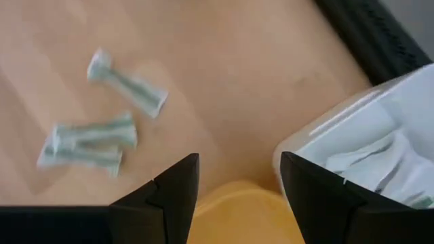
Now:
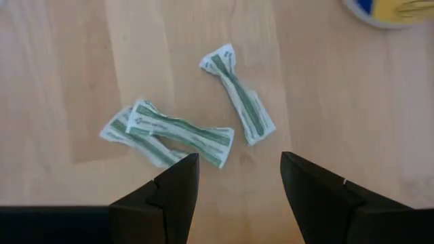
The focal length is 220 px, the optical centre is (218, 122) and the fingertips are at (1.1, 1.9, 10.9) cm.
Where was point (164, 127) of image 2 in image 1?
[82, 135]
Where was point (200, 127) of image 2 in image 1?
[106, 121]
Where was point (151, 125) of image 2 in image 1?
[71, 138]
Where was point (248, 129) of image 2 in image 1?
[145, 106]
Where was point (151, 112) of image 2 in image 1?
[68, 129]
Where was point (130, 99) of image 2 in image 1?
[49, 126]
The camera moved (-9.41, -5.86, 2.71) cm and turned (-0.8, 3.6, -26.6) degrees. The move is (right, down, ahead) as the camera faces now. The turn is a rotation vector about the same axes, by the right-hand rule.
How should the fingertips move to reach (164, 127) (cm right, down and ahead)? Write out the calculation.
Match in image 1: (82, 135)
Lens distortion: small
Corrected for the turn = (82, 135) rotated by (0.8, -3.6, 26.6) degrees = (72, 64)
Disparity in x = 72 - 164 = -92 px
Pixels from centre = 72 - 218 = -146 px
Depth = (focal length * move right - pixels from centre * move ahead) / disparity = (220 * (-9.41) - (-146) * 2.71) / (-92) = (-2070.2 - (-395.66)) / (-92) = -1674.54 / (-92) = 18.2 cm
Right of the camera = (x - centre x) * depth / focal length = (164 - 218) * 18.2 / 220 = -4.5 cm
Down from the camera = (y - centre y) * depth / focal length = (127 - 122) * 18.2 / 220 = 0.4 cm
From the fingertips = (right, down, depth) - fingertips = (-4.5, 0.4, 18.2) - (1.1, 1.9, 10.9) = (-5.6, -1.5, 7.3) cm
Is that point where the fingertips would close? no
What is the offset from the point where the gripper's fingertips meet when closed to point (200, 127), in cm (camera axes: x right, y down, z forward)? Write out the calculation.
Match in image 1: (106, 121)
Lens distortion: small
Corrected for the turn = (106, 121) rotated by (0.8, -3.6, 26.6) degrees = (102, 63)
Disparity in x = 102 - 200 = -98 px
Pixels from centre = 102 - 218 = -116 px
Depth = (focal length * move right - pixels from centre * move ahead) / disparity = (220 * (-9.41) - (-116) * 2.71) / (-98) = (-2070.2 - (-314.36)) / (-98) = -1755.84 / (-98) = 17.9 cm
Right of the camera = (x - centre x) * depth / focal length = (200 - 218) * 17.9 / 220 = -1.5 cm
Down from the camera = (y - centre y) * depth / focal length = (127 - 122) * 17.9 / 220 = 0.4 cm
From the fingertips = (right, down, depth) - fingertips = (-1.5, 0.4, 17.9) - (1.1, 1.9, 10.9) = (-2.6, -1.5, 7.0) cm
Is that point where the fingertips would close? no
